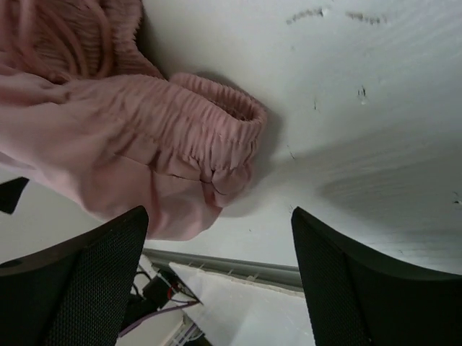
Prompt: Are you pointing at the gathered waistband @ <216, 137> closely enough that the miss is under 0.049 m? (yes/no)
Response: Yes

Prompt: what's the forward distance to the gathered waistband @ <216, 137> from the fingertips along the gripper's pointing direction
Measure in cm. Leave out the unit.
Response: 2.3

